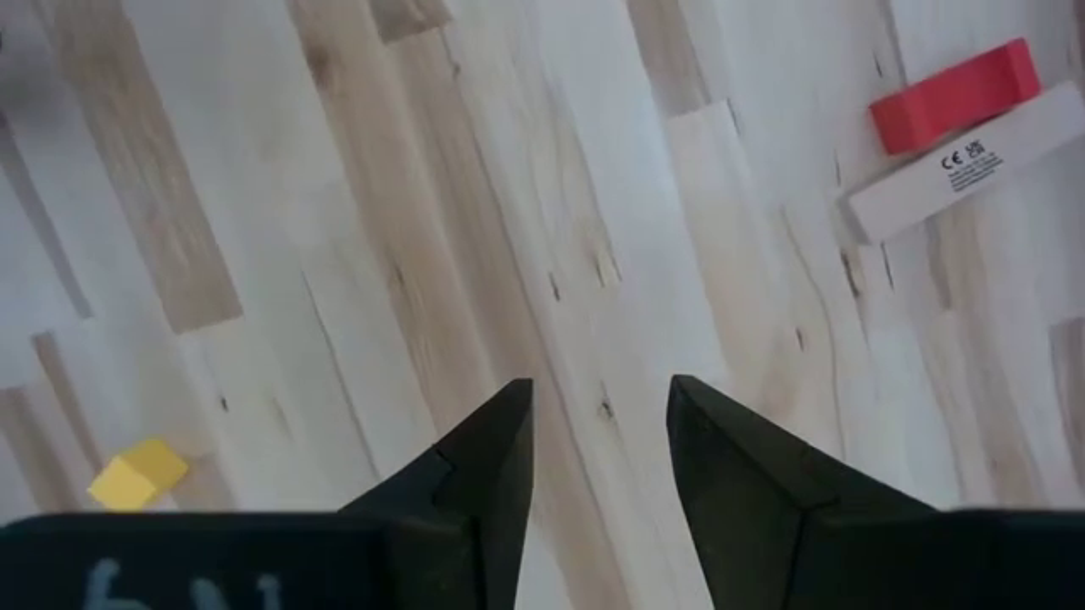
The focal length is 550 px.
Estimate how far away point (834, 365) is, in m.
0.318
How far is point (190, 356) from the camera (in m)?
0.331
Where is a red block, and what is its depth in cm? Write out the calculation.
Pixel: (989, 83)
Endpoints: (945, 72), (970, 126)
Apparent span = √((970 - 945)² + (126 - 72)²) = 60 px
Real span ≈ 3.1 cm
Depth = focal length · real span / apparent span = 550 · 3.1 / 60 = 28.4 cm
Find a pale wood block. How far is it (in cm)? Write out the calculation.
Pixel: (1026, 134)
Endpoints: (957, 137), (984, 188)
Apparent span = √((984 - 957)² + (188 - 137)²) = 58 px
Real span ≈ 3.1 cm
Depth = focal length · real span / apparent span = 550 · 3.1 / 58 = 29.4 cm
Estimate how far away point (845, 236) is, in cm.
30.6
